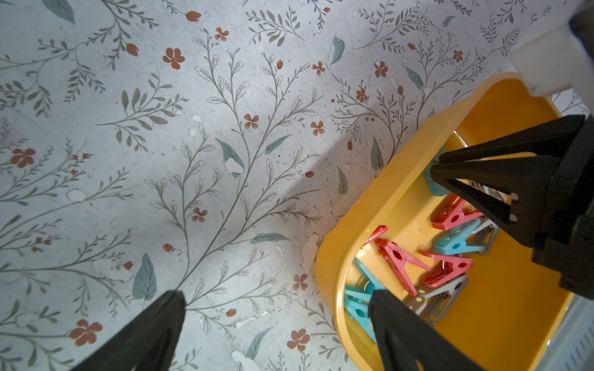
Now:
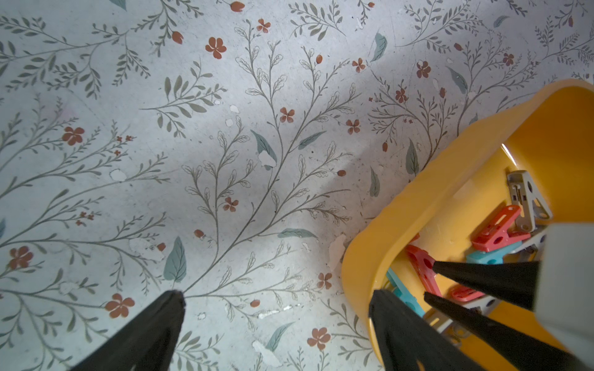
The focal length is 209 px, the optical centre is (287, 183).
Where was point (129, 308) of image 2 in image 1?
[97, 333]
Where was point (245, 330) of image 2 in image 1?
[223, 341]
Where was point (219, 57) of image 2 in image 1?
[178, 67]
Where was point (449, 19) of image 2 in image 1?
[401, 21]
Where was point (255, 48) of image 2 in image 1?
[214, 56]
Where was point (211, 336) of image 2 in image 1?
[188, 352]
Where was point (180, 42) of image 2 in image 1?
[135, 54]
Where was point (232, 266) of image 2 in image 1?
[205, 277]
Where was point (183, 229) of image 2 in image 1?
[151, 245]
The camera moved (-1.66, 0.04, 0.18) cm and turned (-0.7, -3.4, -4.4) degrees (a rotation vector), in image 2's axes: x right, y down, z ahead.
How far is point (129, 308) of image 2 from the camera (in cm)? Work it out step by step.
Match in image 1: (97, 333)
Lens distortion: small, but non-square pixels can throw off triangulation
Depth by eye ≈ 16.3 cm
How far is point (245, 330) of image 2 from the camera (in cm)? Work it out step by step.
Match in image 1: (223, 341)
Lens distortion: small, but non-square pixels can throw off triangulation
Depth by eye ≈ 17.5 cm
